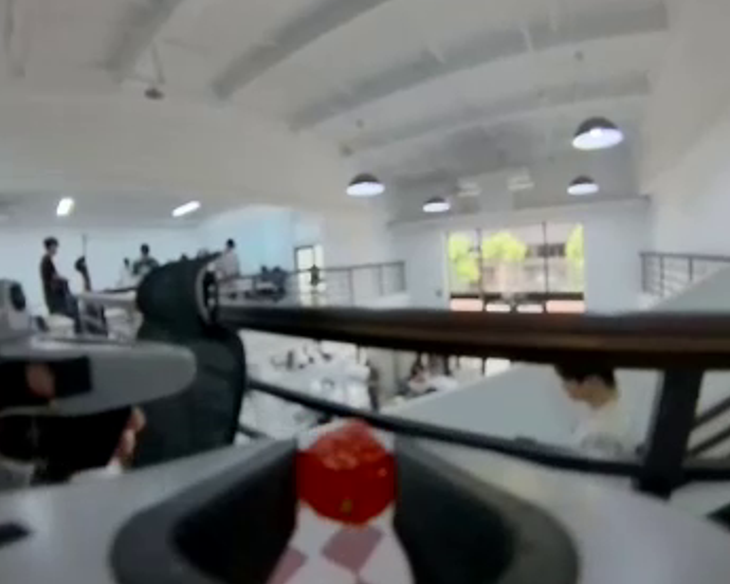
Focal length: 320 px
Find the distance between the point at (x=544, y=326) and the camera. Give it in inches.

18.8 in

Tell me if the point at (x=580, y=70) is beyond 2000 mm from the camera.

yes

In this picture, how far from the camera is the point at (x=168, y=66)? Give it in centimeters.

322.9 cm

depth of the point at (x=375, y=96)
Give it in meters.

4.560 m

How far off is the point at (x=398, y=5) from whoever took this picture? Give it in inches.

110.5 in

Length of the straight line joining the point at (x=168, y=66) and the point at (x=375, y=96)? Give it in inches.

121.1 in

